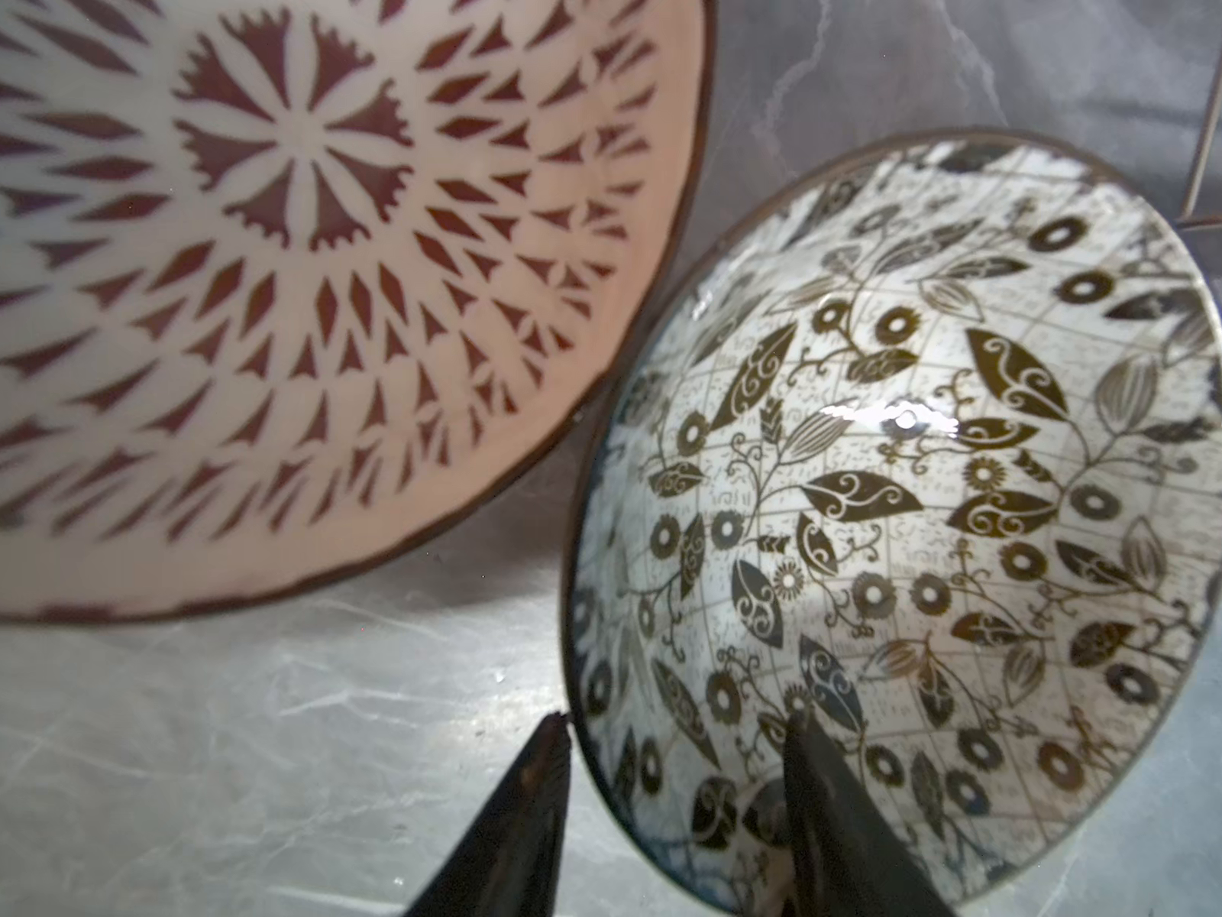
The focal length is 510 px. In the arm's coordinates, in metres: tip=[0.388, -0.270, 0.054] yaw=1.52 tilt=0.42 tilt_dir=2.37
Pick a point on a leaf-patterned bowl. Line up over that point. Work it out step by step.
Leaf-patterned bowl: at (906, 520)
Where the gripper would land: (680, 741)
Error right in the image: about 0.063 m
Error up in the image: about 0.029 m
Image right, in the arm's axes = (cos(yaw), sin(yaw)) = (cos(1.52), sin(1.52)) = (0.051, 0.999)
Image up, in the arm's axes = (-sin(yaw), cos(yaw)) = (-0.999, 0.051)
Move = error right * image right + error up * image up = 0.063 * (0.051, 0.999) + 0.029 * (-0.999, 0.051) = (-0.026, 0.064) m
Target = tip + move = (0.388, -0.270) + (-0.026, 0.064) = (0.362, -0.206) m
Length of the move = sqrt((-0.026)^2 + 0.064^2) = 0.069 m
Lined up already (within 0.02 m)? 0.069 >= 0.02, so no
